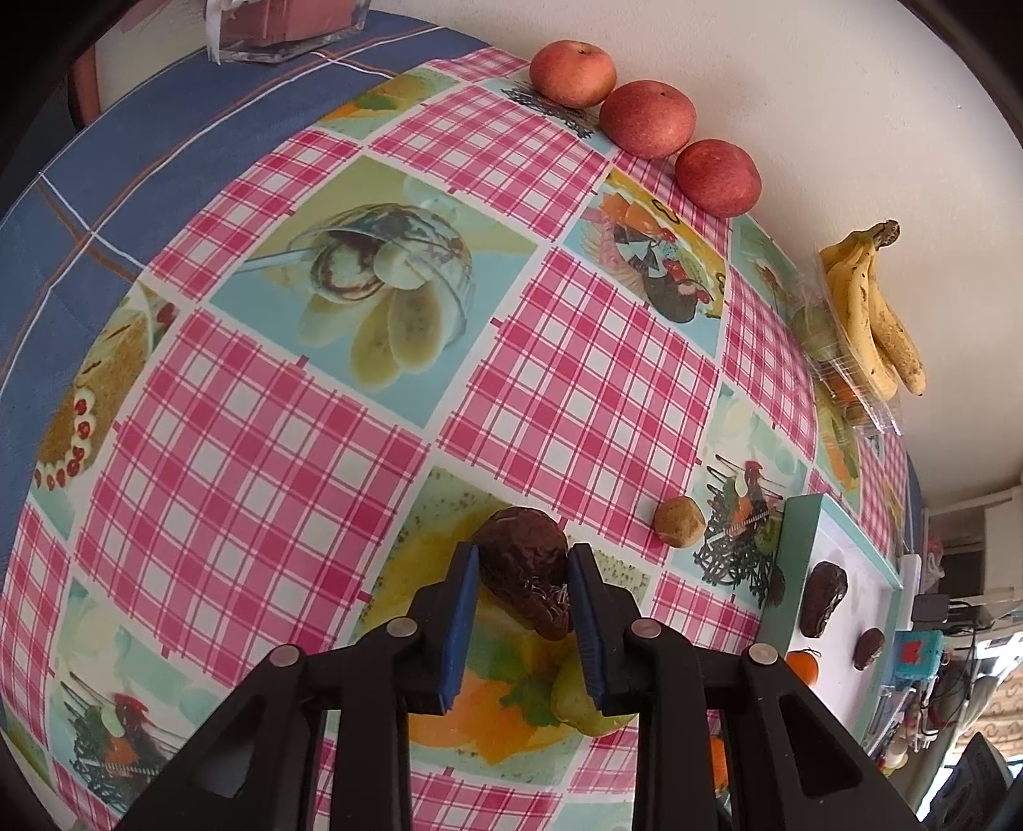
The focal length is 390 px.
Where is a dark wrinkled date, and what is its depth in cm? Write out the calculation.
Location: (525, 565)
Edges: (498, 601), (567, 543)
Size in pixels = sqrt((567 - 498)^2 + (601 - 543)^2) = 90 px
True size ≈ 3.1 cm
Distance = focal length * true size / size in pixels = 390 * 3.1 / 90 = 13.4 cm
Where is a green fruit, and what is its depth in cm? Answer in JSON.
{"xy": [578, 703], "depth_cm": 11.8}
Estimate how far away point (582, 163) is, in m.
0.21
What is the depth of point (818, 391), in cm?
27.5
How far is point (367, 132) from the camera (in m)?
0.16
